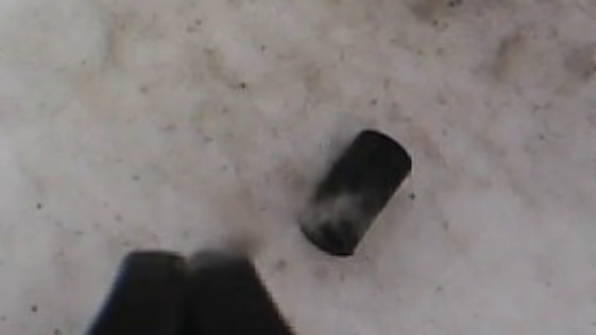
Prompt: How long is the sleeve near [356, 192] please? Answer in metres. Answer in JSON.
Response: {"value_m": 0.037}

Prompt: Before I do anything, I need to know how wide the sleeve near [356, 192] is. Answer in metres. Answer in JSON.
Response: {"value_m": 0.018}

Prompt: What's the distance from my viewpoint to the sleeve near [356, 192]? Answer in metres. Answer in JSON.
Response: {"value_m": 0.292}

